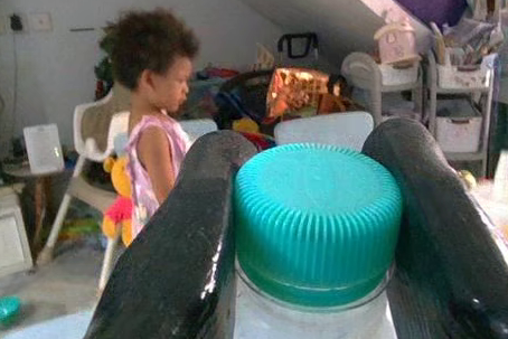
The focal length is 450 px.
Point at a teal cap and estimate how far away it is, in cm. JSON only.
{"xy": [318, 207], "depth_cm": 7.3}
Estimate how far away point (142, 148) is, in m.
0.997
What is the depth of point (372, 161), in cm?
8.9
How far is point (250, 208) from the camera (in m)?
0.075
